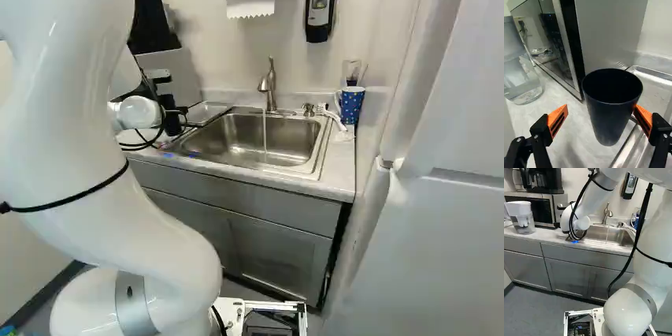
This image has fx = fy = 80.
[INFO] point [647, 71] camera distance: 40 cm.
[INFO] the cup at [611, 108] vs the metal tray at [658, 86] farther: The metal tray.
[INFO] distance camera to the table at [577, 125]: 25 cm.
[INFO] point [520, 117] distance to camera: 30 cm.
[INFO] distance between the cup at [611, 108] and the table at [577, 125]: 19 cm.
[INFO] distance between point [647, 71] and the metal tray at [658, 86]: 11 cm.
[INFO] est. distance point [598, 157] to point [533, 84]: 31 cm.
